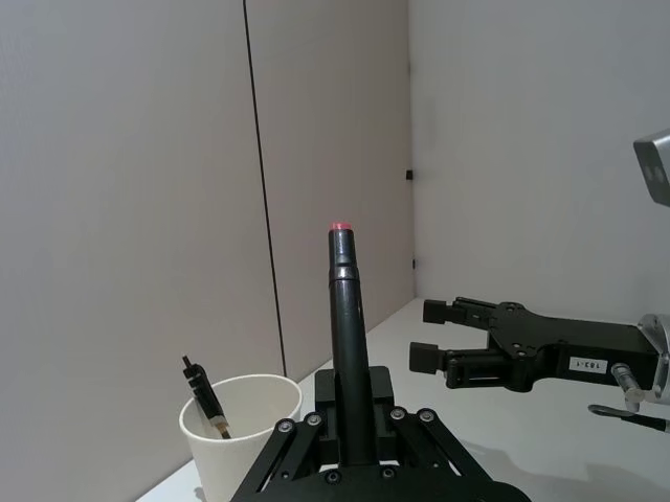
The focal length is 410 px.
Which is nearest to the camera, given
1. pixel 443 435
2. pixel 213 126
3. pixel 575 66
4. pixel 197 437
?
pixel 443 435

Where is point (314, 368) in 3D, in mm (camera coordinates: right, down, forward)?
(-31, 174, 581)

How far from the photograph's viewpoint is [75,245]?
0.32m

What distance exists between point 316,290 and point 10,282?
36.0 cm

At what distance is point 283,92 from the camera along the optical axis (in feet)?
1.64

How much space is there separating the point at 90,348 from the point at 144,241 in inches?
3.87

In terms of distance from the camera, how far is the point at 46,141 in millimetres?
298

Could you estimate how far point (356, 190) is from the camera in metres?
0.65

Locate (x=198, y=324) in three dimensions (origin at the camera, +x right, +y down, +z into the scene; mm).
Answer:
(-139, 80, 415)

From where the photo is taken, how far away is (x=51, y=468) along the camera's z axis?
305 millimetres

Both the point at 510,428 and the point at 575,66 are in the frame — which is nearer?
the point at 510,428

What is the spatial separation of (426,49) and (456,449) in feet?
2.44

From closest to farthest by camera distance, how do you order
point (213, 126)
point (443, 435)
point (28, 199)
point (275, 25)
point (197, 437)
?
point (443, 435) → point (197, 437) → point (28, 199) → point (213, 126) → point (275, 25)

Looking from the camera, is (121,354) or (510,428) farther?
(510,428)

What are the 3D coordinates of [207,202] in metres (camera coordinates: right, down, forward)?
(-0.132, -0.044, 0.421)

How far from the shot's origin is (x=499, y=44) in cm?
65.3

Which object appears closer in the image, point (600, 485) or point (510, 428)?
point (600, 485)

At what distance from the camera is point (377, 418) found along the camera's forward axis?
0.15m

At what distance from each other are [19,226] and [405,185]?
24.43 inches

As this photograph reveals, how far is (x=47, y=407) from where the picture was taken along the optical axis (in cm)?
30.3

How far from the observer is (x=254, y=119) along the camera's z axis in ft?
1.54

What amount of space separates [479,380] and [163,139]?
33.0cm

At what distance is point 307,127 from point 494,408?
0.41 meters
